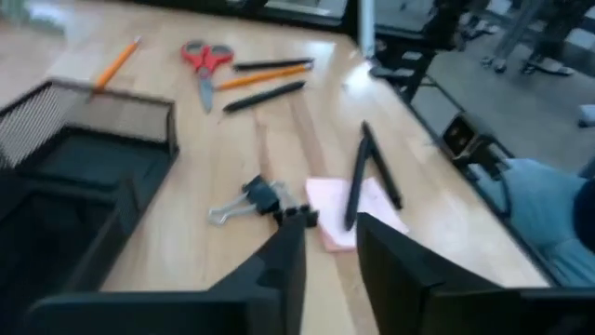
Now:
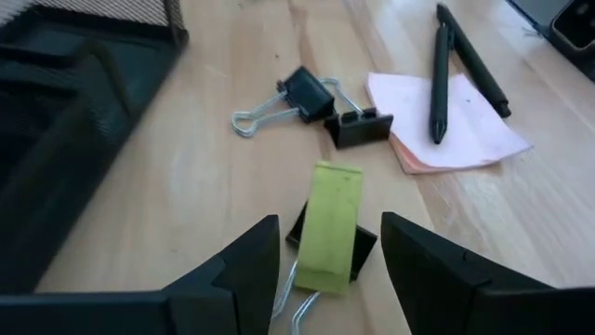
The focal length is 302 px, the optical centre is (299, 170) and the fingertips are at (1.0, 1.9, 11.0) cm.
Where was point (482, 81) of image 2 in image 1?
[389, 181]
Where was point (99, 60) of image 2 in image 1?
[126, 182]
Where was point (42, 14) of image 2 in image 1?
[70, 131]
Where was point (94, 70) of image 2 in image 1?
[123, 189]
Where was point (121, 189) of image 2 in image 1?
[130, 264]
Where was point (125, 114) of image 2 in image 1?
[136, 212]
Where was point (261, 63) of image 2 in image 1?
[231, 168]
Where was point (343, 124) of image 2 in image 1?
[285, 217]
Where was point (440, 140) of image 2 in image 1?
[350, 229]
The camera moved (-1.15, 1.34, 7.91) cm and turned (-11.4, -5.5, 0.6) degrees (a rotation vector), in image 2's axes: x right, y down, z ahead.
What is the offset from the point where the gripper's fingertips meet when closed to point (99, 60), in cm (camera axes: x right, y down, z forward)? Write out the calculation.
Same point in image 1: (126, 182)
Lens distortion: small
Corrected for the turn = (126, 182) rotated by (11.4, 5.5, -0.6) degrees = (161, 124)
Disparity in y = 124 - 60 = 64 px
Pixels from centre = 124 - 170 = -46 px
Depth = (focal length · move down - pixels from centre · move ahead) / disparity = (302 · 1.34 - (-46) · 7.91) / 64 = (404.68 - (-363.86)) / 64 = 768.54 / 64 = 12.0 cm
Right of the camera ≈ -8.1 cm
Down from the camera ≈ -4.5 cm
From the fingertips = (right, down, depth) - fingertips = (-8.1, -4.5, 12.0) - (1.0, 1.9, 11.0) = (-9.1, -6.4, 1.0) cm
Between the fingers? no
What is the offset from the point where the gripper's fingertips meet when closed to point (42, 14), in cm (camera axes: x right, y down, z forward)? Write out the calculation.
Same point in image 1: (70, 131)
Lens distortion: small
Corrected for the turn = (70, 131) rotated by (11.4, 5.5, -0.6) degrees = (103, 74)
Disparity in x = 103 - 42 = 61 px
Pixels from centre = 103 - 299 = -196 px
Depth = (focal length · move right - pixels from centre · move ahead) / disparity = (302 · (-1.15) - (-196) · 7.91) / 61 = (-347.3 - (-1550.36)) / 61 = 1203.06 / 61 = 19.7 cm
Right of the camera ≈ -17.0 cm
Down from the camera ≈ -10.3 cm
From the fingertips = (right, down, depth) - fingertips = (-17.0, -10.3, 19.7) - (1.0, 1.9, 11.0) = (-18.0, -12.2, 8.7) cm
Between the fingers? no
